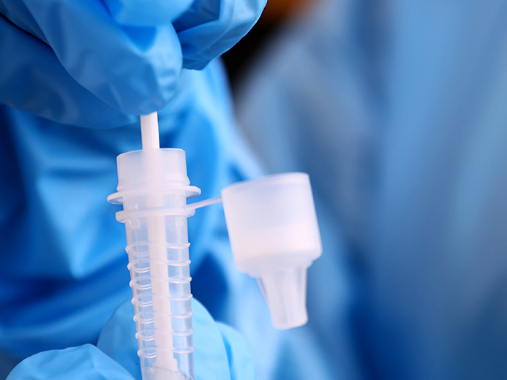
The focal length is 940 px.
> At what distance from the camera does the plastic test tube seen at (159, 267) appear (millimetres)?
159 millimetres
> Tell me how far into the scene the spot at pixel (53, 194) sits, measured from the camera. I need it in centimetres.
20.6 centimetres
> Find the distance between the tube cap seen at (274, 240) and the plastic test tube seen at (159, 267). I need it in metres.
0.021 metres
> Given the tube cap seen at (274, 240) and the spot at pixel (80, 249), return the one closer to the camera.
The tube cap seen at (274, 240)
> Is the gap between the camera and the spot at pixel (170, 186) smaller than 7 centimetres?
No
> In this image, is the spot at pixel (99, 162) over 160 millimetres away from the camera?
Yes
